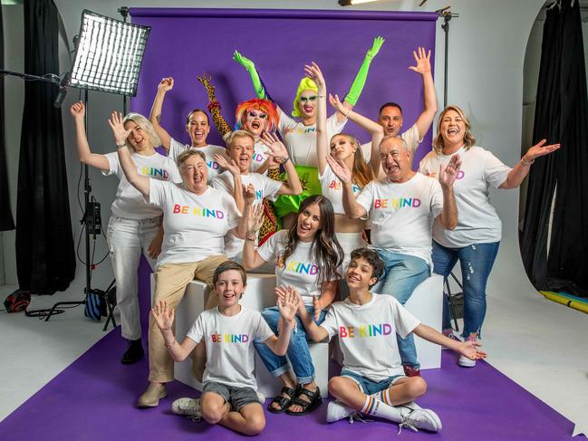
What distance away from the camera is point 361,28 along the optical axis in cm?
421

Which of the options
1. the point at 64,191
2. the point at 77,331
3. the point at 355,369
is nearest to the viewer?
the point at 355,369

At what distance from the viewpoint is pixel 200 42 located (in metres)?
4.17

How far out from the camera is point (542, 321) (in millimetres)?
4141

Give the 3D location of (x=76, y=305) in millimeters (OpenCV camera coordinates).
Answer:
(-1738, 681, 4578)

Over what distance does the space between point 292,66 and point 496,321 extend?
2395 mm

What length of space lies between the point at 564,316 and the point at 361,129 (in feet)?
6.75

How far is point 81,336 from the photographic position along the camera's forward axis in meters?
3.75

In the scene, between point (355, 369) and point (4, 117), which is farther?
point (4, 117)

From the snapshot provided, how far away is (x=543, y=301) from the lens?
4703mm

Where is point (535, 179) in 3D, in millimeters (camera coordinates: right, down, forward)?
(2035, -343, 4820)

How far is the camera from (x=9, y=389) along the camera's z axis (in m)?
2.83

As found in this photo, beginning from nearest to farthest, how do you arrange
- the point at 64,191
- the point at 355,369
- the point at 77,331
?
the point at 355,369
the point at 77,331
the point at 64,191

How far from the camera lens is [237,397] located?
246 centimetres

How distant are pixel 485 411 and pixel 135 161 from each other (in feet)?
7.47

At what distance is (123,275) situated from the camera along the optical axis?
129 inches

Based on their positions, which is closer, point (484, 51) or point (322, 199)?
point (322, 199)

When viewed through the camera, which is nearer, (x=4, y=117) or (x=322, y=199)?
(x=322, y=199)

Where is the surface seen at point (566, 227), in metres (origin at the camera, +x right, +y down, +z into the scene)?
(2.33, 0.06, 4.90)

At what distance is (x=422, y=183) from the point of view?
3.11 m

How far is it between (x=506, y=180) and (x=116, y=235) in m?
2.25

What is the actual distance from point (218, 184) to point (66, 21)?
94.8 inches

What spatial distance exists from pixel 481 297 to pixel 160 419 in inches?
76.0
